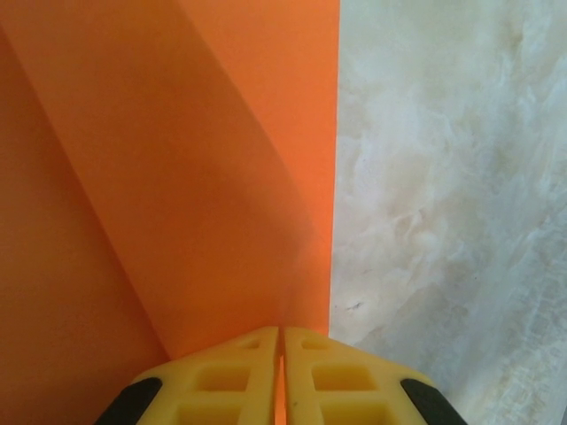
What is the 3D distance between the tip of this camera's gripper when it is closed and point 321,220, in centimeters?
3.5

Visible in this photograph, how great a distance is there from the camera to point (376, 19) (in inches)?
3.53

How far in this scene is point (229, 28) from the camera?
0.222 ft

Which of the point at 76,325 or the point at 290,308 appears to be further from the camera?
the point at 290,308

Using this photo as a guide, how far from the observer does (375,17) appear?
0.293ft

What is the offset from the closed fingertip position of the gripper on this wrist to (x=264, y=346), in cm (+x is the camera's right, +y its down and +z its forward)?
(-0.4, -0.5, -1.6)

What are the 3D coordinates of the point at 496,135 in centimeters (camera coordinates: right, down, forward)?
(9.2, -3.4, 14.5)

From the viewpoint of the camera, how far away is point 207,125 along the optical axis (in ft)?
0.231

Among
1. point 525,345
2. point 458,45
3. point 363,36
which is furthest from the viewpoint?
point 525,345

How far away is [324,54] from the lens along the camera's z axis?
0.082m

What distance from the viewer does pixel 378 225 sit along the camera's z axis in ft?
0.361

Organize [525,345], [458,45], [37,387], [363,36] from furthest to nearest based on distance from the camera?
[525,345], [458,45], [363,36], [37,387]

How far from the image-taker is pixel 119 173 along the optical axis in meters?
0.063

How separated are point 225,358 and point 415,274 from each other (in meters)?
0.087

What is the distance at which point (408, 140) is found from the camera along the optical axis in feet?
0.359

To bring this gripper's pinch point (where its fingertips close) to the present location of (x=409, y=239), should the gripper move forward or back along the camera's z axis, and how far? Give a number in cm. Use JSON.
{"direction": "forward", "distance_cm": 2.9}

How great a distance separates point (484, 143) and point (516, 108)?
1.18 inches

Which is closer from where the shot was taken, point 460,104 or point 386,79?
point 386,79

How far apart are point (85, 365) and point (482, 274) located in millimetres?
172

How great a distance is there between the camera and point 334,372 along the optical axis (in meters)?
0.071

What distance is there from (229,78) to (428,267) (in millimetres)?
106

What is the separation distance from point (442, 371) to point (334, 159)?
0.135m

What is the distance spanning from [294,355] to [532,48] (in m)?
0.164

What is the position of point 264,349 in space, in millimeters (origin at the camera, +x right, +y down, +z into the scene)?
(-3, 29, 76)

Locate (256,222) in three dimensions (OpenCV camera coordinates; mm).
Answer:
(-5, 2, 82)

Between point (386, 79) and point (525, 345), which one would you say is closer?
point (386, 79)

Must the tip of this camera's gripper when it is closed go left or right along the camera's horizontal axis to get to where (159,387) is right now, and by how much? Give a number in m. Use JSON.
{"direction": "left", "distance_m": 0.022}
